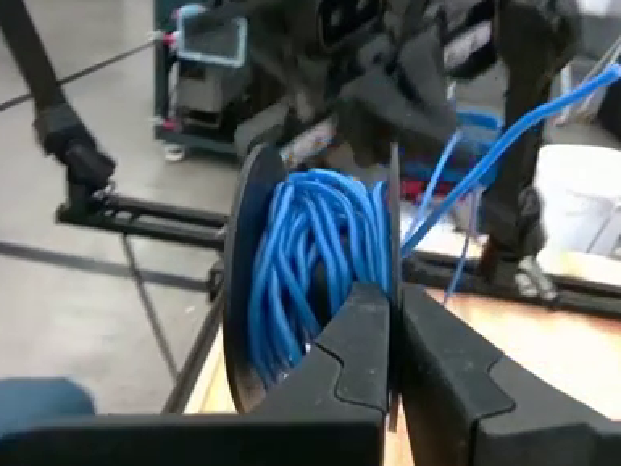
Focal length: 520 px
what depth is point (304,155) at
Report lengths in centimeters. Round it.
Depth: 30 cm.

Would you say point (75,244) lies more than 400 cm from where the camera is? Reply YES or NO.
NO

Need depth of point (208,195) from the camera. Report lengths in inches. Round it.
Close to 95 in.

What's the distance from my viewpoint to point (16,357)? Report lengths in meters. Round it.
Maybe 1.52 m.

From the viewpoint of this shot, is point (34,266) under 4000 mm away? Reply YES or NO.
YES

